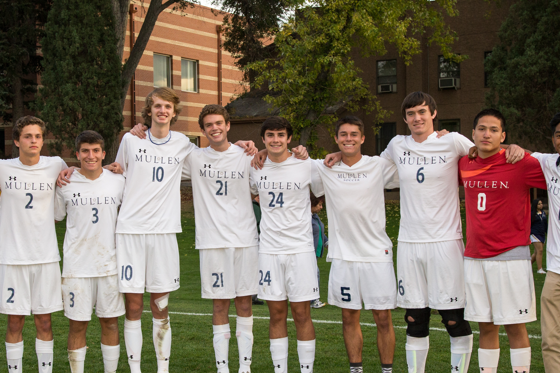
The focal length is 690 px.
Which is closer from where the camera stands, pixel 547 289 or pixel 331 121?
pixel 547 289

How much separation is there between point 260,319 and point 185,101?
27.3m

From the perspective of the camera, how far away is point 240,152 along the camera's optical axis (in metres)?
5.76

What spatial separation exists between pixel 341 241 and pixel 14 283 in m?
2.56

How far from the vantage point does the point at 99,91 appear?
23.8m

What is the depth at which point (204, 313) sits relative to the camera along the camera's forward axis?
979 cm

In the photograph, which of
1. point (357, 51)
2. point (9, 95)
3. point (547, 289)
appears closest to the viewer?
point (547, 289)

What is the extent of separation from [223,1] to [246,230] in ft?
69.9

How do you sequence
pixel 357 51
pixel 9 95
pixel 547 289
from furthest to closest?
pixel 357 51 > pixel 9 95 > pixel 547 289

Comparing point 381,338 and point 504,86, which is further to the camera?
point 504,86

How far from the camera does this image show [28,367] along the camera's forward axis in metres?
6.39

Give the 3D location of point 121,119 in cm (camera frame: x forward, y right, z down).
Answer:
(2444, -563, -238)

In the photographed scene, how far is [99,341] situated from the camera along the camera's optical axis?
24.9 ft

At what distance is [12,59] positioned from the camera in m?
23.2

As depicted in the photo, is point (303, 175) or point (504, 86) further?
point (504, 86)

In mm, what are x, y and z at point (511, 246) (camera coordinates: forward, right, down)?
(4899, 1607, 421)

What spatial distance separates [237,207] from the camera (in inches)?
223

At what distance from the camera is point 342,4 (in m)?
21.5

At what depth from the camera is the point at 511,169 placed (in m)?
4.96

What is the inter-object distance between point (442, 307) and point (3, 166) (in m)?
3.51

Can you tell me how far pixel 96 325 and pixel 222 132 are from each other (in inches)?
161

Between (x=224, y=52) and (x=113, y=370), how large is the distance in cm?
3428

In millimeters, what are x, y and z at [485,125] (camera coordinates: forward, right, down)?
(5002, 1442, -427)
